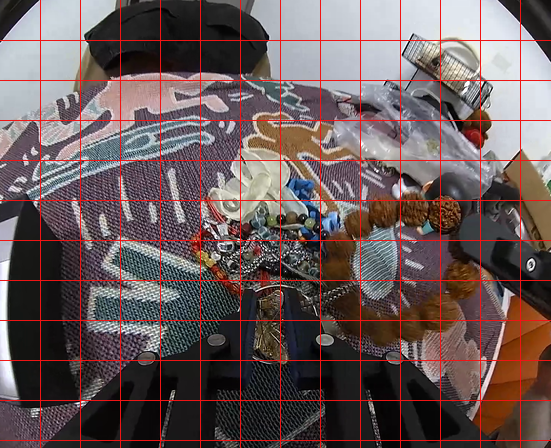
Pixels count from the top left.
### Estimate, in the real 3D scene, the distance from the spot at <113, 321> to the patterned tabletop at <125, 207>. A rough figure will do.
Roughly 4 inches

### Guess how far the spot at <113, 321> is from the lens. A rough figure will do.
Roughly 4 inches

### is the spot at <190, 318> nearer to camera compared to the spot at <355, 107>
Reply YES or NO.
YES

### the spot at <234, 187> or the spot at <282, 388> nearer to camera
The spot at <282, 388>

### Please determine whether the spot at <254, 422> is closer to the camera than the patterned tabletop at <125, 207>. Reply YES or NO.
YES

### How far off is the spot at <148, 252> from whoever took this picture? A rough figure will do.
Roughly 6 inches

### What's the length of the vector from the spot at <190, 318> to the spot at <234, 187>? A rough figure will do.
Roughly 4 inches

